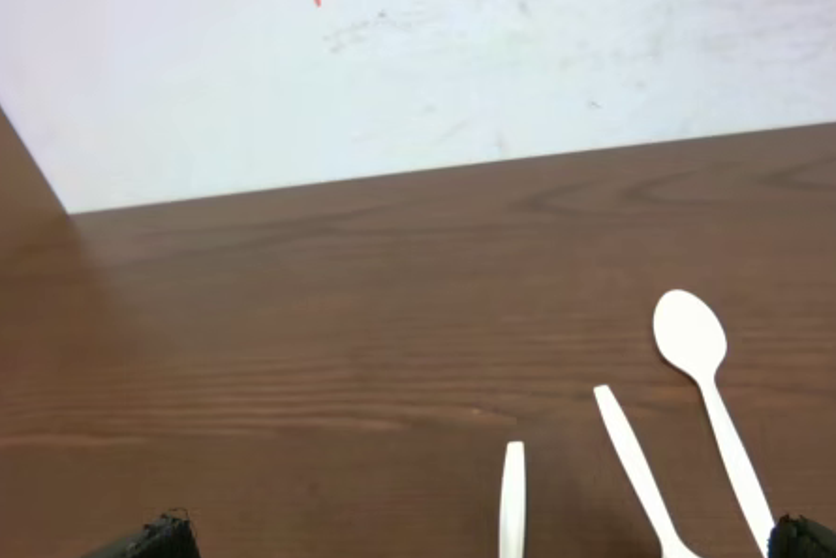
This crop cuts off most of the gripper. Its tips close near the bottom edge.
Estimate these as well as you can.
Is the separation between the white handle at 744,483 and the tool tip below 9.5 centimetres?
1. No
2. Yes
1.
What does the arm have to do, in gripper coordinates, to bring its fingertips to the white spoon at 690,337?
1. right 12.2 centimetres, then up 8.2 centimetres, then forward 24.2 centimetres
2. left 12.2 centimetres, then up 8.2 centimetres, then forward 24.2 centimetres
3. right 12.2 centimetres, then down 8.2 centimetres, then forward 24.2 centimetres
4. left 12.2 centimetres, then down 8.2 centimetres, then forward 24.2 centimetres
3.
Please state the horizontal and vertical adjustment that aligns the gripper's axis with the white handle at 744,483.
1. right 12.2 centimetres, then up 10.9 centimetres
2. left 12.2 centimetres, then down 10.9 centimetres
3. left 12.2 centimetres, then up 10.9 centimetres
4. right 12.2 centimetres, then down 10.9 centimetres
4.
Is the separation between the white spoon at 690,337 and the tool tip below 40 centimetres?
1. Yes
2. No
1.
